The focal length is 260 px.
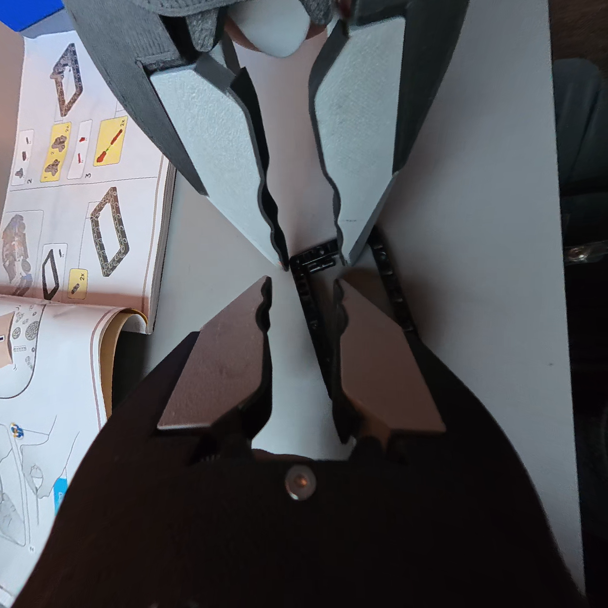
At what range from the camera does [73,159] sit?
0.743 feet

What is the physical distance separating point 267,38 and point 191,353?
106mm

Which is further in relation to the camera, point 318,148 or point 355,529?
point 318,148

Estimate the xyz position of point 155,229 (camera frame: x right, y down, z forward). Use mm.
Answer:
(-112, -56, 192)

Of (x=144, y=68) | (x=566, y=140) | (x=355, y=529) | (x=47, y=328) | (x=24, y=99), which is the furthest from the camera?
(x=24, y=99)

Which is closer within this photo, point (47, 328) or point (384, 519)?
point (384, 519)

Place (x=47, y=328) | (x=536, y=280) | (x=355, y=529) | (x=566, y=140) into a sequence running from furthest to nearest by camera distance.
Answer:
1. (x=566, y=140)
2. (x=47, y=328)
3. (x=536, y=280)
4. (x=355, y=529)

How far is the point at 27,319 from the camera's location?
0.573ft

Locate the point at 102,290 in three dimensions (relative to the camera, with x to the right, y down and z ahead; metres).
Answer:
(-0.160, -0.010, 0.202)

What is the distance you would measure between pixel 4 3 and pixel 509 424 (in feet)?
1.792

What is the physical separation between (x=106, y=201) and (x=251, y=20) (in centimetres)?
19.4

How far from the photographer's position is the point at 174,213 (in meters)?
0.196

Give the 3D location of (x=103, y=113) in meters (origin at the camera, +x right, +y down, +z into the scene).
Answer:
(-0.174, -0.165, 0.221)

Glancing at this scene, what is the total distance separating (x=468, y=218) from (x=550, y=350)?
77 mm

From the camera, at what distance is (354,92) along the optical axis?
2.91 inches

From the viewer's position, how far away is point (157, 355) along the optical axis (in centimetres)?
18.7

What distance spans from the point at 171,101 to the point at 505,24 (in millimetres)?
190

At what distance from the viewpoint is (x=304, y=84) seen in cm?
17.4

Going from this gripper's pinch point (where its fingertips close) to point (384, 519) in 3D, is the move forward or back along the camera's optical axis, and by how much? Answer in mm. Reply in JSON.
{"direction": "back", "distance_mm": 107}

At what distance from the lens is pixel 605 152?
0.669 ft

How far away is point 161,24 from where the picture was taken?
0.208 feet

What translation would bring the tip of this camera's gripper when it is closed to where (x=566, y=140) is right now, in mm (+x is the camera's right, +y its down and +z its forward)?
(220, -122, 61)

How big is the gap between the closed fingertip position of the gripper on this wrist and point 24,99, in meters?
0.346

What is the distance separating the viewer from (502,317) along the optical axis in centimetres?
13.0

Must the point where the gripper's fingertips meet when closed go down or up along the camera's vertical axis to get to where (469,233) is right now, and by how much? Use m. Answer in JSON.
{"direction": "up", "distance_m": 0.023}

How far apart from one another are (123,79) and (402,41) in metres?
0.077

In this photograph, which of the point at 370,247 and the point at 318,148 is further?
the point at 370,247
